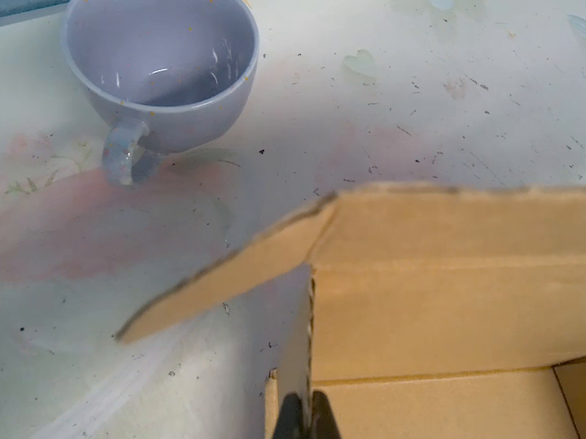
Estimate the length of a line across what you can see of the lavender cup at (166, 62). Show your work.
Physical span ≈ 11.5 cm
Opposite edges: (84, 91), (258, 31)
Span in pixels = √((258 − 84)² + (91 − 31)²) = 184 px
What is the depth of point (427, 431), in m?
0.225
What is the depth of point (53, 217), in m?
0.251
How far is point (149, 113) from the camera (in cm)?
20.9
